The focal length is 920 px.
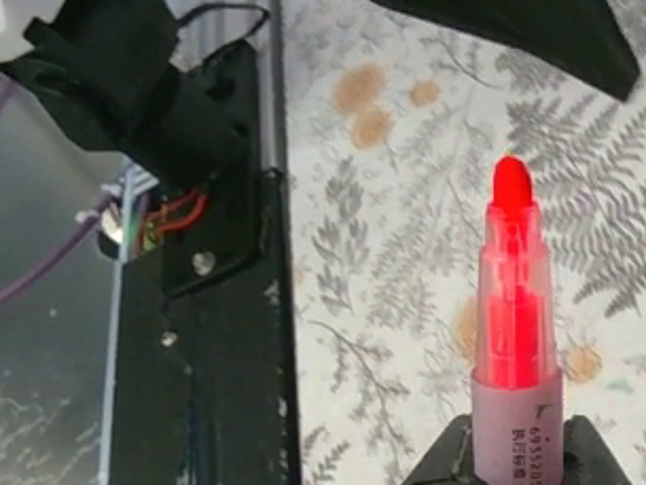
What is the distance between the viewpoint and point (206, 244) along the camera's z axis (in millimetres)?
589

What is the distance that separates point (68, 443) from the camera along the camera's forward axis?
58.1 centimetres

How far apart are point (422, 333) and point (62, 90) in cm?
23.3

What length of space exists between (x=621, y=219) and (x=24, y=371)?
0.411m

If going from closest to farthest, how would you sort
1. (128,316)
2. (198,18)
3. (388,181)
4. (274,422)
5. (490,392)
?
1. (490,392)
2. (274,422)
3. (388,181)
4. (128,316)
5. (198,18)

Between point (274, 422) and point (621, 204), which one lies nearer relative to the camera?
point (621, 204)

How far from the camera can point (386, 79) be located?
1.924ft

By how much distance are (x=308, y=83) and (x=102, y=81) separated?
145mm

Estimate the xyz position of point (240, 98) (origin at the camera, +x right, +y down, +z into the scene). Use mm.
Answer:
(-51, -95, 653)

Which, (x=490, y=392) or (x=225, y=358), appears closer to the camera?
(x=490, y=392)

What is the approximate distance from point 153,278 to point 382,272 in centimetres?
17.5

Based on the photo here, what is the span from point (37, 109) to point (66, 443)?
345mm

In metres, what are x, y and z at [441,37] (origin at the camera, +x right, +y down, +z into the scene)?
(0.075, -0.126, 0.576)

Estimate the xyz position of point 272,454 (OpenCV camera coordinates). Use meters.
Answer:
(-0.024, 0.109, 0.481)

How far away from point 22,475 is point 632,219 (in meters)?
0.395

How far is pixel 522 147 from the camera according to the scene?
1.604ft

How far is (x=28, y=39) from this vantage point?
51.3 cm

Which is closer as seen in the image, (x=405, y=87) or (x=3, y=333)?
(x=405, y=87)

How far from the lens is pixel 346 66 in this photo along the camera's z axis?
617 millimetres

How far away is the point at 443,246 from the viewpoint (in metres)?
0.485

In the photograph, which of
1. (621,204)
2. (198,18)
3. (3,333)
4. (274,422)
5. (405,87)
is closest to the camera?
(621,204)

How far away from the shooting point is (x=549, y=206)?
0.456 metres

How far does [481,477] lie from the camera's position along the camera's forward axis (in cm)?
10.9
